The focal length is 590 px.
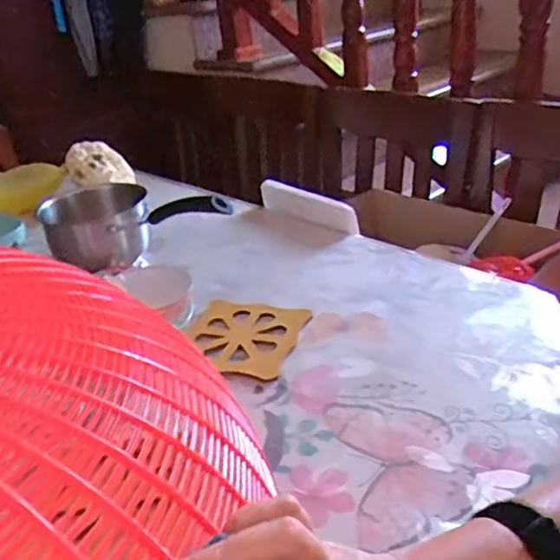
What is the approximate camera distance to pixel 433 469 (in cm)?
50.0

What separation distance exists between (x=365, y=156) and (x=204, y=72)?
2.184 feet

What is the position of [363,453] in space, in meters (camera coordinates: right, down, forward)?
(0.075, 0.155, 0.523)

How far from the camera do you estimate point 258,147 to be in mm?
1748

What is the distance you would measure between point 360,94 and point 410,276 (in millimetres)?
648

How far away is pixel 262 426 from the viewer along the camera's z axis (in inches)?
22.40

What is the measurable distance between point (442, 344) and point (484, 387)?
0.262 ft

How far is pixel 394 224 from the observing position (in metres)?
1.327

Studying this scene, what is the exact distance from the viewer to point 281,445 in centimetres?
54.7

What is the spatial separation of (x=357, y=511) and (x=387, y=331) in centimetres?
25.4

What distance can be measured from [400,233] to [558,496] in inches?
39.67

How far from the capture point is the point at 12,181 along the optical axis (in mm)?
1184

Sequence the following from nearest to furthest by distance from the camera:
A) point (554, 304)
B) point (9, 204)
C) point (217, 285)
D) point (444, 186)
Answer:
point (554, 304) < point (217, 285) < point (9, 204) < point (444, 186)

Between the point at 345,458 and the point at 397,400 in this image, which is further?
the point at 397,400

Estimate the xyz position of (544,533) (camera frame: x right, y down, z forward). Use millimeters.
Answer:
(145, 139, 321)

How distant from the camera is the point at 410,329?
68.4 centimetres

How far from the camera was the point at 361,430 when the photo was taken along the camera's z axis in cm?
55.0

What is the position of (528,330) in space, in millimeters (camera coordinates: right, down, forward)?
(279, 57, 661)

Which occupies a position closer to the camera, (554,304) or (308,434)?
(308,434)

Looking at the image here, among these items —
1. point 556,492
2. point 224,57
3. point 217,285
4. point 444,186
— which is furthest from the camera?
point 224,57

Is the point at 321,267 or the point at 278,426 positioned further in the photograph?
the point at 321,267

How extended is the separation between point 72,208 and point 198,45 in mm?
1006

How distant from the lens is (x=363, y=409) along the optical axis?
1.885 feet
